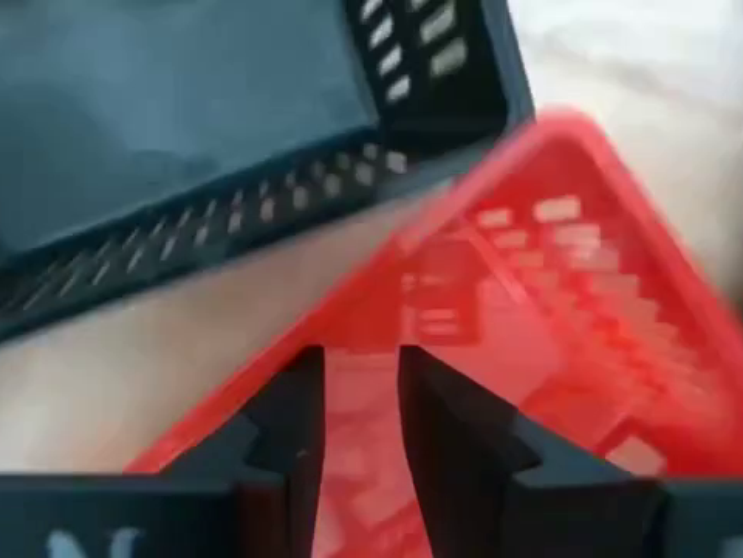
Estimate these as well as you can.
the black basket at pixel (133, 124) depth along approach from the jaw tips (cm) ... 4
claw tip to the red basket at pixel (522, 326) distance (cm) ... 6
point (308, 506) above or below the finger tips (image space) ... below
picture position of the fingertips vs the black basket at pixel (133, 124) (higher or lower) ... lower
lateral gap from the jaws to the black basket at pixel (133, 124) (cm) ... left 6
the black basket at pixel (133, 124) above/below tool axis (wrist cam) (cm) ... up 5
